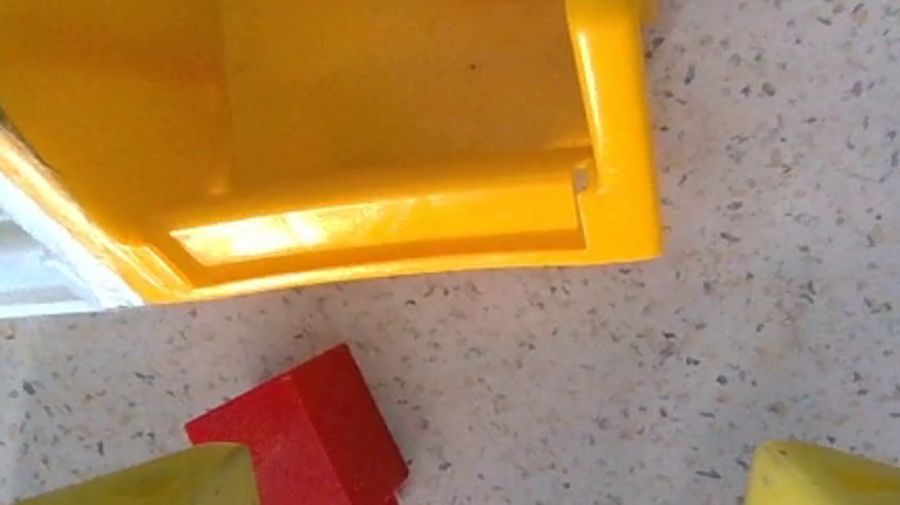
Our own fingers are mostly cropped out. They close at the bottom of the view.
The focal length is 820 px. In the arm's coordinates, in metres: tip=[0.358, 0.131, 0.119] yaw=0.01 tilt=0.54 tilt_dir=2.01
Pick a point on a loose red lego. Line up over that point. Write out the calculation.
Loose red lego: pixel (308, 455)
Going straight down, the gripper lands at: (607, 335)
Offset right in the image ≈ -0.064 m
Offset up in the image ≈ -0.024 m
Image right, in the arm's axes = (cos(yaw), sin(yaw)) = (cos(0.01), sin(0.01)) = (1.000, 0.010)
Image up, in the arm's axes = (-sin(yaw), cos(yaw)) = (-0.010, 1.000)
Move = offset right × image right + offset up × image up = -0.064 × (1.000, 0.010) + (-0.024) × (-0.010, 1.000) = (-0.064, -0.025) m
Target = tip + move = (0.358, 0.131) + (-0.064, -0.025) = (0.294, 0.106) m
Length of the move = √((-0.064)² + (-0.025)²) = 0.069 m
Lined up to begin with (within 0.02 m)? 0.069 ≥ 0.02, so no
